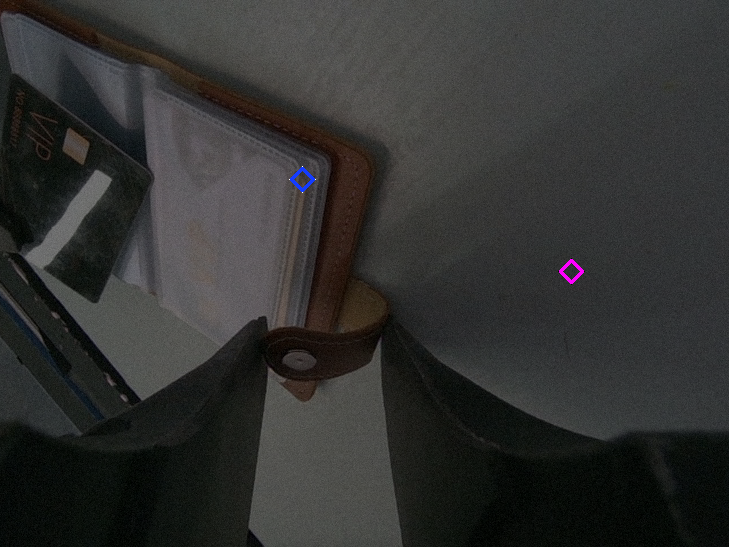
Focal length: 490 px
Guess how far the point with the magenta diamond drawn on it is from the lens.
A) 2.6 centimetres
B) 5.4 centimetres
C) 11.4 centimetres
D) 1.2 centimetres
C)
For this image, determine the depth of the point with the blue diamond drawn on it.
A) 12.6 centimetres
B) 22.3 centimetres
A)
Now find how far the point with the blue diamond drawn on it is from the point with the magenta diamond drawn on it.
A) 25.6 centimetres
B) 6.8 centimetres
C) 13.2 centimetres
B)
